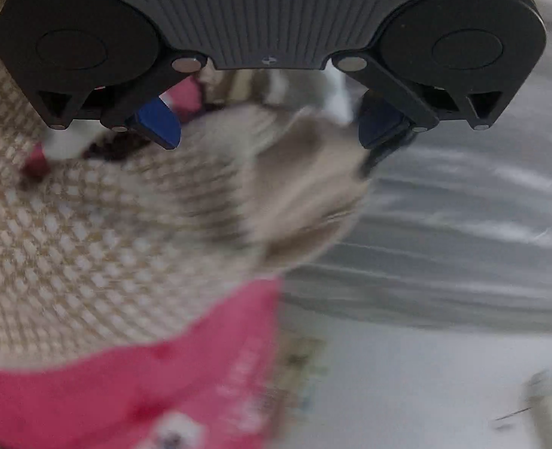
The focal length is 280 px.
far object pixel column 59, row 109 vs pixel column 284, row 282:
pixel column 284, row 282
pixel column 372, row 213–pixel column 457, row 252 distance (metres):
0.53
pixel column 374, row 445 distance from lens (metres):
1.10
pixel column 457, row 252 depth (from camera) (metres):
1.25
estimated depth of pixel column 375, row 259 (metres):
1.44
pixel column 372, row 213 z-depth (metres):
1.42
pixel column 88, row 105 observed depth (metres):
0.07
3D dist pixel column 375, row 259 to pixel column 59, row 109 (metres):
1.51
